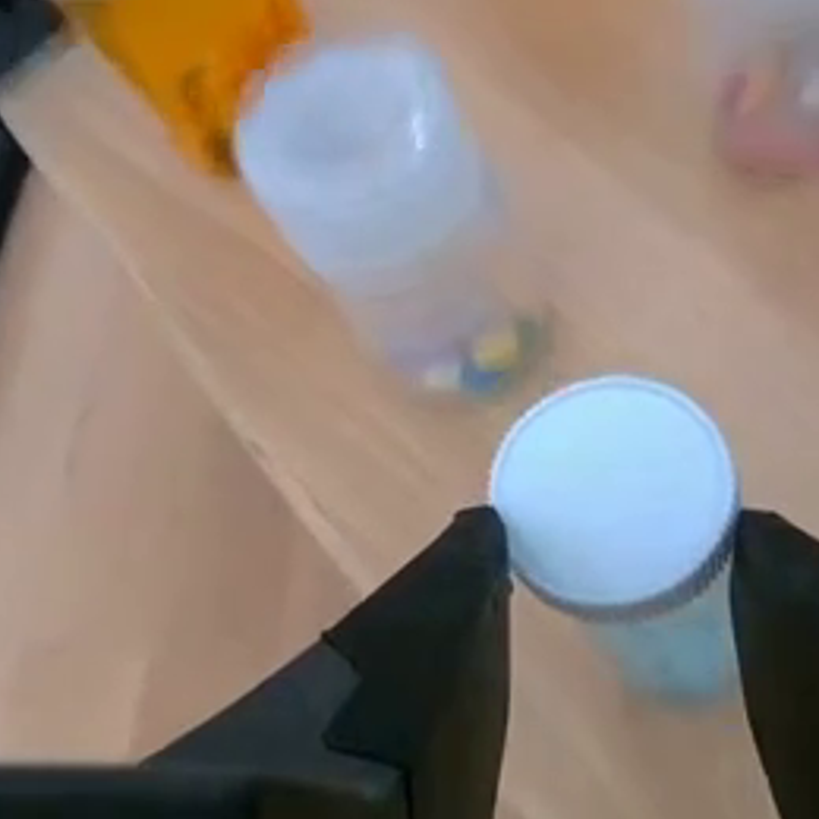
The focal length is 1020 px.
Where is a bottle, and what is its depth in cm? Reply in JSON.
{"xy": [360, 152], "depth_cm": 13.8}
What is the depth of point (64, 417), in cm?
38.7
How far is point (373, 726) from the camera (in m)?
0.06
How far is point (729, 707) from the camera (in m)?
0.16
